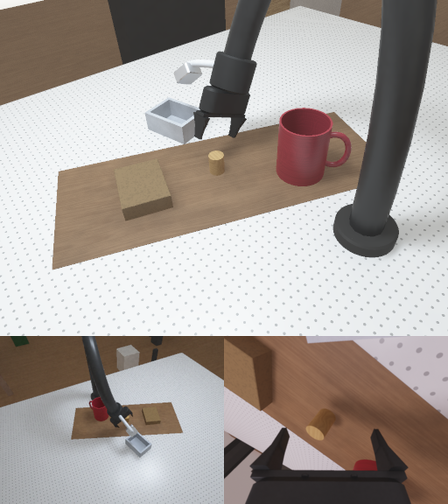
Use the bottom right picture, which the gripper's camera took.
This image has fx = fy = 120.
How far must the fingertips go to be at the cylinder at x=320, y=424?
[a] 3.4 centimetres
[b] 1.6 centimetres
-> [a]
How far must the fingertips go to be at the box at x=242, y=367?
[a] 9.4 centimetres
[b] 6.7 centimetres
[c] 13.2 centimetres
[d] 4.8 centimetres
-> [c]
